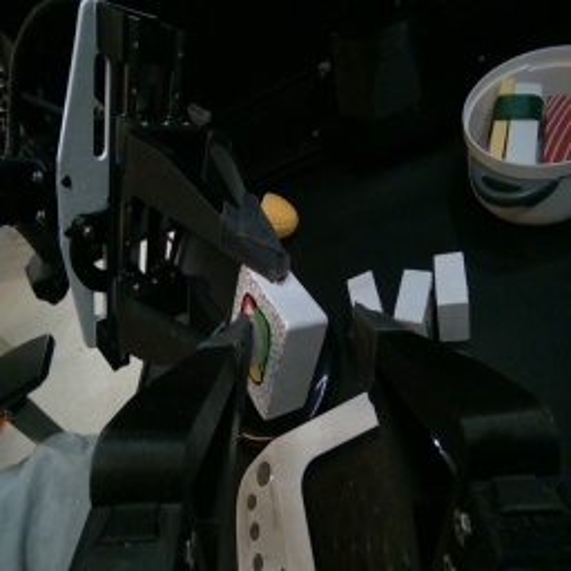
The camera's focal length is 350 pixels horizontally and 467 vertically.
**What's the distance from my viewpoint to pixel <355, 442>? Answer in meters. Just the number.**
0.223

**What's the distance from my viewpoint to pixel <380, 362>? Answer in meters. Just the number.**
0.126

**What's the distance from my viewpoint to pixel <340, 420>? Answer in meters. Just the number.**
0.234

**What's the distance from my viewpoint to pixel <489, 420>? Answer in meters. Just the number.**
0.075

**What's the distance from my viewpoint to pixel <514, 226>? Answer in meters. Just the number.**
0.283

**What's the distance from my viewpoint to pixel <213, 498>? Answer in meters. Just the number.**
0.105

